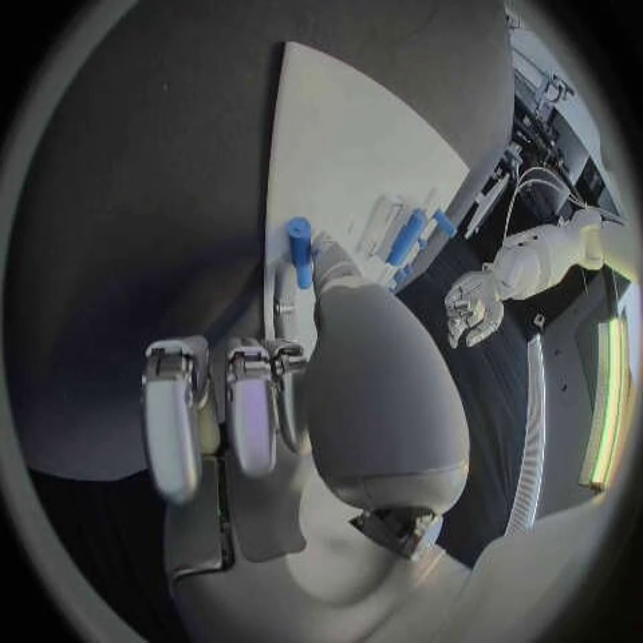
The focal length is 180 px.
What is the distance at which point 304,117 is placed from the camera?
63 millimetres

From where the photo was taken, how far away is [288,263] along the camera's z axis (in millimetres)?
128

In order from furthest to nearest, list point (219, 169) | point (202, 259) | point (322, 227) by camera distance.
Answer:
point (322, 227), point (202, 259), point (219, 169)

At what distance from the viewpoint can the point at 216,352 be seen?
140 millimetres

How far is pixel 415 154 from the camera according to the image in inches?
4.95

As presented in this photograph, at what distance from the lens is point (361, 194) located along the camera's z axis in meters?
0.126

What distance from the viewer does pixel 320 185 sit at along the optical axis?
0.098 metres

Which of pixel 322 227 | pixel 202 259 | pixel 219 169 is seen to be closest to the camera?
pixel 219 169

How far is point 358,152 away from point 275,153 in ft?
0.192

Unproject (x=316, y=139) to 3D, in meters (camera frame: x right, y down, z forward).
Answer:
(0.000, -0.074, 0.075)

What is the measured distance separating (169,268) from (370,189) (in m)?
0.145

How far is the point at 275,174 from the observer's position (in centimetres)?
7.6

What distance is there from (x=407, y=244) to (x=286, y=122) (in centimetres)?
16.8

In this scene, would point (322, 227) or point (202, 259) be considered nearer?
point (202, 259)

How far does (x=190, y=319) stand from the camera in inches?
3.92

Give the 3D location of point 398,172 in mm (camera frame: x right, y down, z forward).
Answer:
(73, -105, 130)

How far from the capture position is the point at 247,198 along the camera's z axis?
0.077 meters

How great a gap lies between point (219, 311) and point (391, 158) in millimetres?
161

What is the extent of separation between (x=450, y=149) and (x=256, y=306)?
0.878 feet

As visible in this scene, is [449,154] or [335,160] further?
[449,154]

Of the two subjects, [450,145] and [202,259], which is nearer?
[202,259]

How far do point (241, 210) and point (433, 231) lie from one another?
414 millimetres

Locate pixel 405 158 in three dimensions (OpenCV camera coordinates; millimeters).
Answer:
(78, -113, 122)
